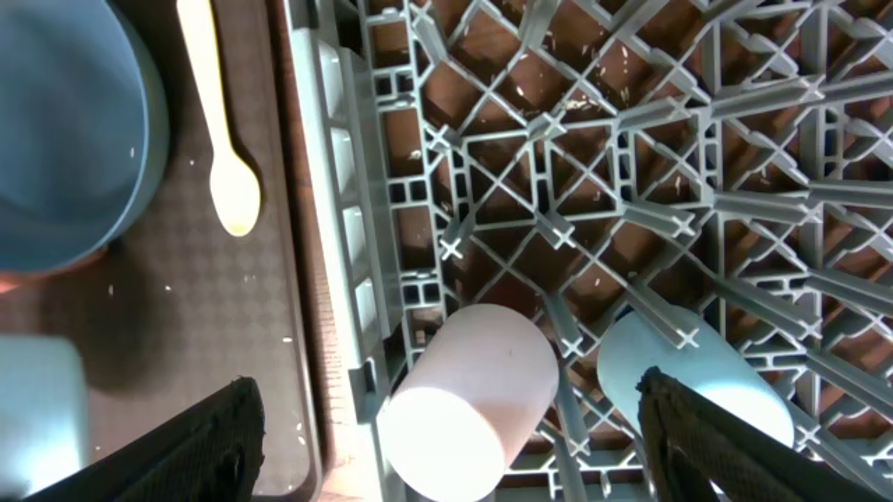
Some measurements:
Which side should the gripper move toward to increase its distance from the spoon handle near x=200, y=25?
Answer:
right
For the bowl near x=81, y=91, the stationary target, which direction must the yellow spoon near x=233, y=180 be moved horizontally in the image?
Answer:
left
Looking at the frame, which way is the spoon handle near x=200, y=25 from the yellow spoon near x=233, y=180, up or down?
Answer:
up
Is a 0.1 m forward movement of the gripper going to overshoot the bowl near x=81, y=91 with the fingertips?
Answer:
no
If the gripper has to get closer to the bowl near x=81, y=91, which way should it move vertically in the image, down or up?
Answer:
up
